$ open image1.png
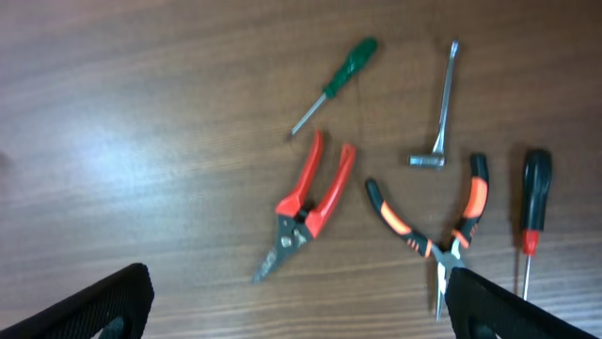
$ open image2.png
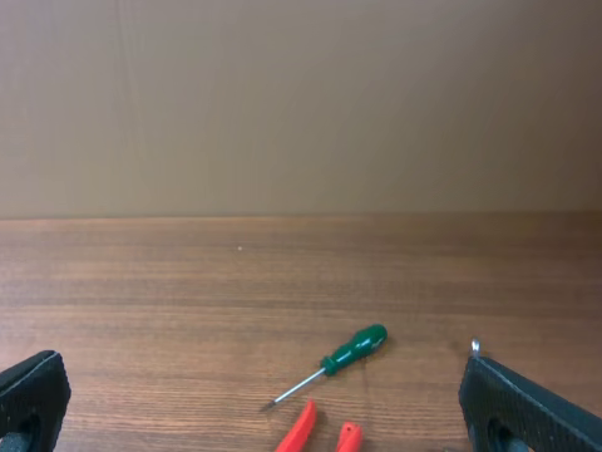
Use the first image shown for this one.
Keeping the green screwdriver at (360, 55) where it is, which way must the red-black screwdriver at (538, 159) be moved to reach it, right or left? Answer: Left
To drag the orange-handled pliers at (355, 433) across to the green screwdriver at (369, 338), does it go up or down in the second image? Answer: Up
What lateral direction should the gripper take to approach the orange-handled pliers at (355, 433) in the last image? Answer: Right
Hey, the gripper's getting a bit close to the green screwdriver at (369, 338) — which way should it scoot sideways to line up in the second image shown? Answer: Right
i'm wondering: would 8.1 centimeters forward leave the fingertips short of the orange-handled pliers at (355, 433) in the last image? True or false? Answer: True
